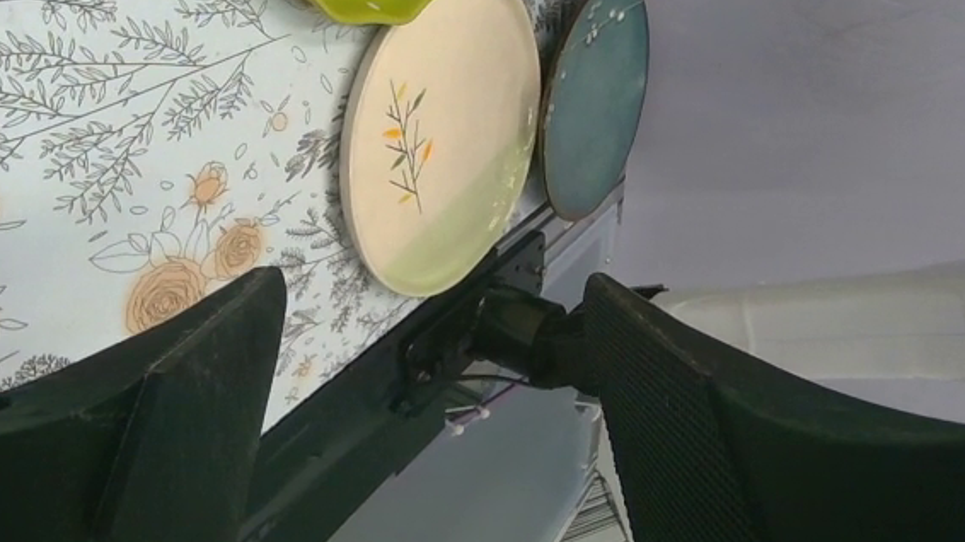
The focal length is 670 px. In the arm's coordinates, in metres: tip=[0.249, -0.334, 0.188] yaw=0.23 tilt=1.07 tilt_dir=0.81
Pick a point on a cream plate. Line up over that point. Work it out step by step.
Cream plate: pixel (439, 132)
Where the gripper would land: (38, 161)
Gap right in the image ≈ 0.232 m
Gap up in the image ≈ -0.039 m, ignoring height (the point only appears above the landing spot because of the viewpoint)
Image right, in the arm's axes = (cos(yaw), sin(yaw)) = (cos(0.23), sin(0.23)) = (0.974, 0.228)
Image up, in the arm's axes = (-sin(yaw), cos(yaw)) = (-0.228, 0.974)
Move = gap right · image right + gap up · image up = 0.232 · (0.974, 0.228) + (-0.039) · (-0.228, 0.974) = (0.235, 0.015) m
New position = tip + move = (0.249, -0.334) + (0.235, 0.015) = (0.484, -0.319) m
Distance to move = √(0.235² + 0.015²) = 0.235 m
Lined up already (within 0.02 m)? 0.235 ≥ 0.02, so no
